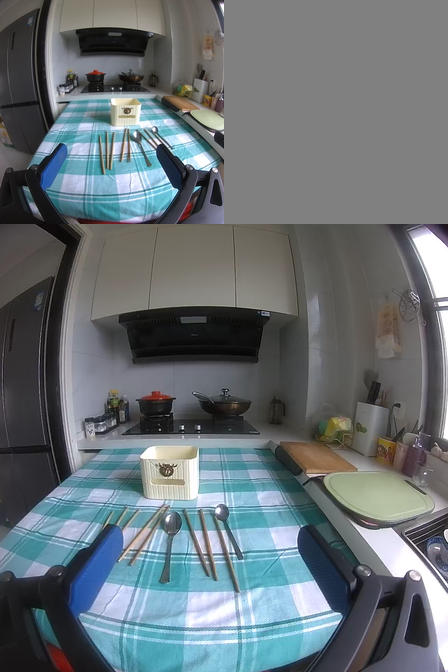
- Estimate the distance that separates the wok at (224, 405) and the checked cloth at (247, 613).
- They're about 104.0 centimetres apart.
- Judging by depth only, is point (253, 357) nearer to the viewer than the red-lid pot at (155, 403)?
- no
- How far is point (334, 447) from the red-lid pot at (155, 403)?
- I get 100.6 centimetres.
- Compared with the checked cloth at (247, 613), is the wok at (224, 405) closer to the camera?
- no
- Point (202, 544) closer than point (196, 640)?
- no
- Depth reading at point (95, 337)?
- Depth: 105.5 centimetres.
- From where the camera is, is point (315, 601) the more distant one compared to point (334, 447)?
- no
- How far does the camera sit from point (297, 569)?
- I'd say 34.7 centimetres.
